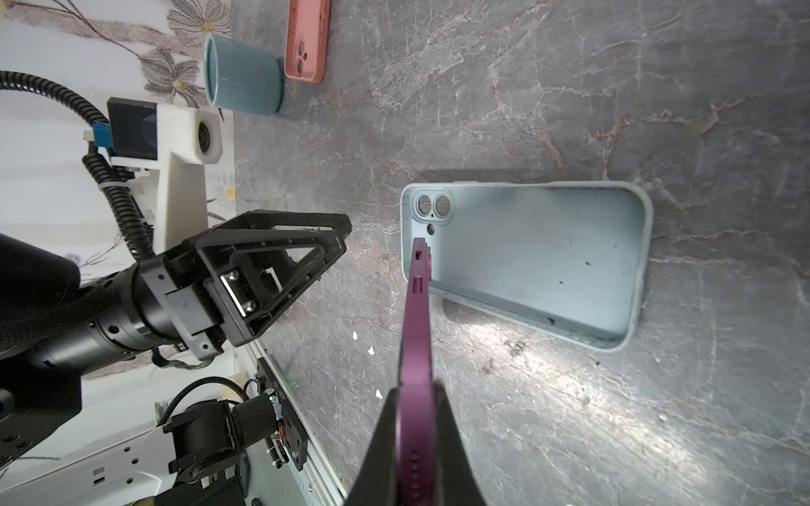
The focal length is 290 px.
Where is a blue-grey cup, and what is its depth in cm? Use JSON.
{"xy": [243, 71], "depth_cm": 34.0}
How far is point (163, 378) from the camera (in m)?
0.65
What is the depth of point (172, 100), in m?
0.53
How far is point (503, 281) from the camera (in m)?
0.18
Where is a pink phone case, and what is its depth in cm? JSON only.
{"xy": [308, 20], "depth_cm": 30.9}
